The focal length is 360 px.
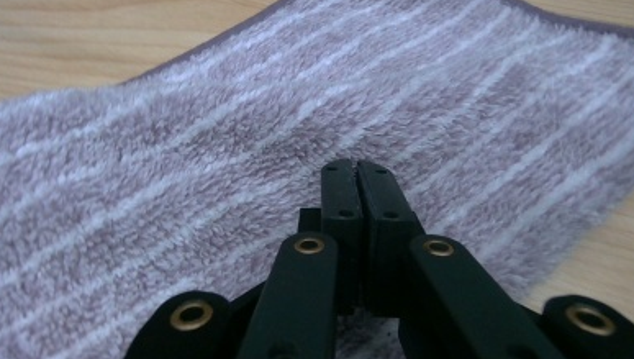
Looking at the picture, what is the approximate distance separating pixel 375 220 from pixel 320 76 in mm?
85

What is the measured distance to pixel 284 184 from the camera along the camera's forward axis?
11.8 centimetres

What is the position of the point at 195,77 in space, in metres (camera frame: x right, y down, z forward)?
(-0.049, -0.041, 0.143)

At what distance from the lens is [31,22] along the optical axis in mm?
161

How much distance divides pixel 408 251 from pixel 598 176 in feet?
0.33

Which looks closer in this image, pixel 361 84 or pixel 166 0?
pixel 361 84

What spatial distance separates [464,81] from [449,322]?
0.379 ft

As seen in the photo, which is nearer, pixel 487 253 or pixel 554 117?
pixel 487 253

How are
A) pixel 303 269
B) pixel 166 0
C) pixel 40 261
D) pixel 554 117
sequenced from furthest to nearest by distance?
pixel 166 0 → pixel 554 117 → pixel 40 261 → pixel 303 269

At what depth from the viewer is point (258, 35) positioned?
15.6 centimetres

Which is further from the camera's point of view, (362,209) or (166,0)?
(166,0)

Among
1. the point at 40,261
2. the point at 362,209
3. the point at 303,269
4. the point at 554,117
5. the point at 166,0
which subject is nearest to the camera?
the point at 303,269

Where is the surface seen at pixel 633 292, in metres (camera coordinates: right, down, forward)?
(0.097, 0.035, 0.106)

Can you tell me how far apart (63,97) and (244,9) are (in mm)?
84

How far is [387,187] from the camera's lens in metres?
0.09

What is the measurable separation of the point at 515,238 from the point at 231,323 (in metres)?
0.10

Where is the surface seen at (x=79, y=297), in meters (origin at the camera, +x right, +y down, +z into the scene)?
(-0.071, 0.035, 0.107)

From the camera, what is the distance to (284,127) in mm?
133

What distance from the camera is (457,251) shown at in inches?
2.69

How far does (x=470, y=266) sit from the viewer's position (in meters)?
0.06

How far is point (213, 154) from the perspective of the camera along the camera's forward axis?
0.13 m

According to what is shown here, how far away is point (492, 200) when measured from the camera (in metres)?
0.12

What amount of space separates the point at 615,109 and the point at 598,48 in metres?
0.03
